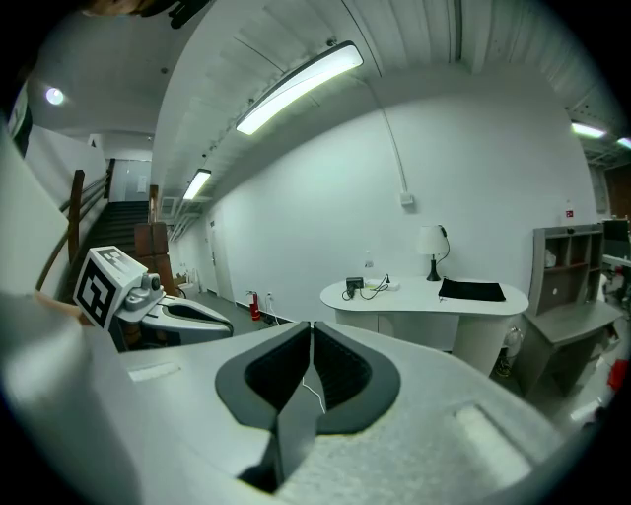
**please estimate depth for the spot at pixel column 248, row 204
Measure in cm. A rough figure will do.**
204

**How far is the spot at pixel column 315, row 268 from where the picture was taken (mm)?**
1507

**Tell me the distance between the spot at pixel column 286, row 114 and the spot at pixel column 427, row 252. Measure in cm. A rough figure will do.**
195

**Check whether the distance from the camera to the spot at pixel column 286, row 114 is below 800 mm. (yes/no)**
No

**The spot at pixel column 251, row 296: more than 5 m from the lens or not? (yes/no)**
No

